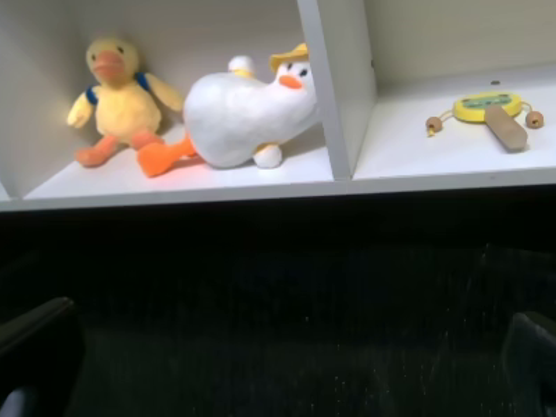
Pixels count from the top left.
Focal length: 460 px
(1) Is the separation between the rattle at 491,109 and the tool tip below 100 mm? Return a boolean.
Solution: false
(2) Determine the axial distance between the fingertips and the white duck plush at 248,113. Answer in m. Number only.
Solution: 0.249
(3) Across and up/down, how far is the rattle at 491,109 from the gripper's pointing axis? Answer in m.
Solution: right: 0.142, down: 0.049
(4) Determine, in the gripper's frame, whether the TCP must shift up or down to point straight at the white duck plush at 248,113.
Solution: down
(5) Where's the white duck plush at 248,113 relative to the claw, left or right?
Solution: left
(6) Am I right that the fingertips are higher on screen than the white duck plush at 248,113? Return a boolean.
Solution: false
